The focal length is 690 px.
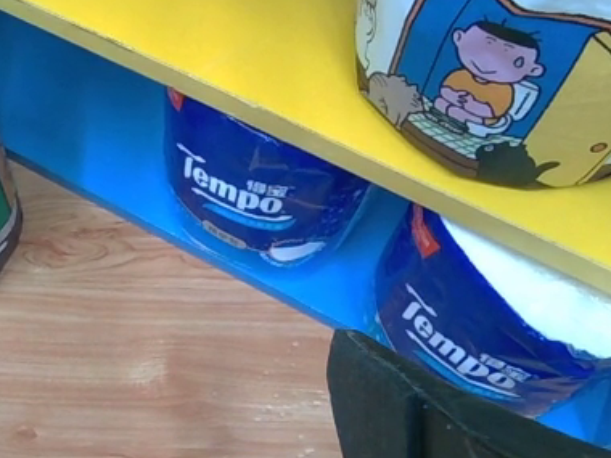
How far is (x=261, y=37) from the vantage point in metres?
0.267

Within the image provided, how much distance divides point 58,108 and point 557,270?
285 mm

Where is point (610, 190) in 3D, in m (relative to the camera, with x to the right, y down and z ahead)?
(0.100, -0.013, 0.258)

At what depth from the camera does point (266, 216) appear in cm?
31.0

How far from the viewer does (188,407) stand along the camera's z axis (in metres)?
0.335

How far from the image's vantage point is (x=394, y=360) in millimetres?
121

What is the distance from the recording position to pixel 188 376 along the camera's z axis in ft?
1.123

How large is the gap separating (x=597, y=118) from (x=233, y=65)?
11.9 cm

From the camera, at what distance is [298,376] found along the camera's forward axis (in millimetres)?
354

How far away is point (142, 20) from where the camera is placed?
0.263 m

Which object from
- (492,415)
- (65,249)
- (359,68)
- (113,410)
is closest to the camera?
(492,415)

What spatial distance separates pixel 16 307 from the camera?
13.45 inches

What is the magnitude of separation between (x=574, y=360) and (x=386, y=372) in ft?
0.522

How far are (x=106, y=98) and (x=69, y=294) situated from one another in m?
0.127

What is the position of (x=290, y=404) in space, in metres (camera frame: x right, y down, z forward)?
(-0.008, 0.087, 0.346)

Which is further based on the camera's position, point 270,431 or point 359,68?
point 270,431

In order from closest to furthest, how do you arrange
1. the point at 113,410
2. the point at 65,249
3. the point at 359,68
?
the point at 359,68 → the point at 113,410 → the point at 65,249

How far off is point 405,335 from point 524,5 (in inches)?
6.19

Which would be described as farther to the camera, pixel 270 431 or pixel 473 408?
pixel 270 431

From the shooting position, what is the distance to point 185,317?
1.172ft

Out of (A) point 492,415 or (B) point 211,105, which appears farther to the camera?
(B) point 211,105

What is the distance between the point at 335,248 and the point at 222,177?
0.089 meters

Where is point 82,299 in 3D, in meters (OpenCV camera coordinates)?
(-0.118, 0.037, 0.351)
